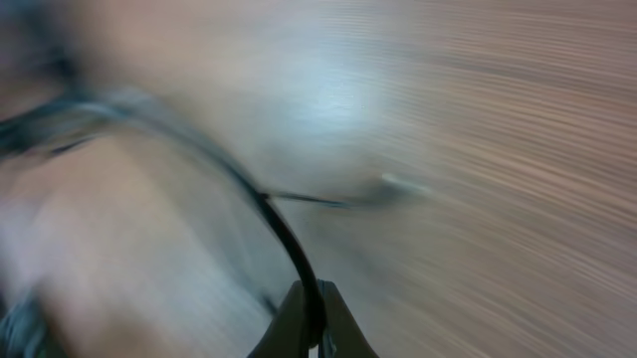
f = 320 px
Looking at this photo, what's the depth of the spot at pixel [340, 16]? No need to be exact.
around 9 inches
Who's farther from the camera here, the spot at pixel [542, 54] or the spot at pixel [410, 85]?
the spot at pixel [410, 85]
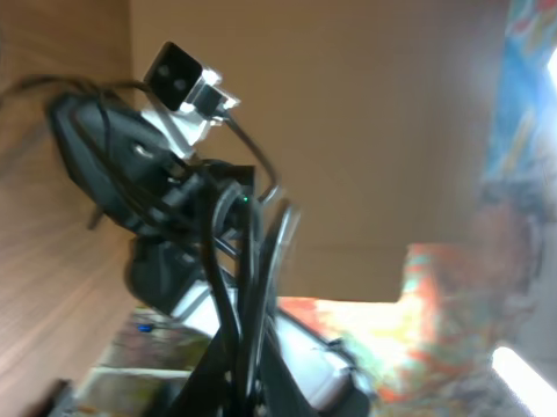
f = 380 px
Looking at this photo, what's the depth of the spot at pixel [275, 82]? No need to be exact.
around 31 inches
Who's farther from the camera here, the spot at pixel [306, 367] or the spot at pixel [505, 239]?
the spot at pixel [505, 239]
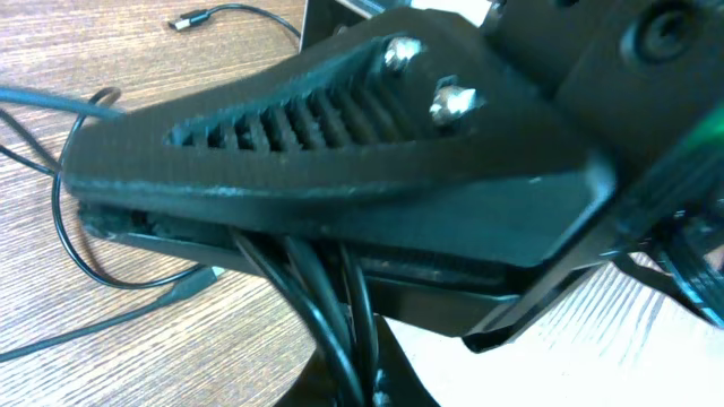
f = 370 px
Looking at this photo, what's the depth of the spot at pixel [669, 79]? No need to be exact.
around 2 inches
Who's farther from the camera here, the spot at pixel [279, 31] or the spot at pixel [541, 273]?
the spot at pixel [279, 31]
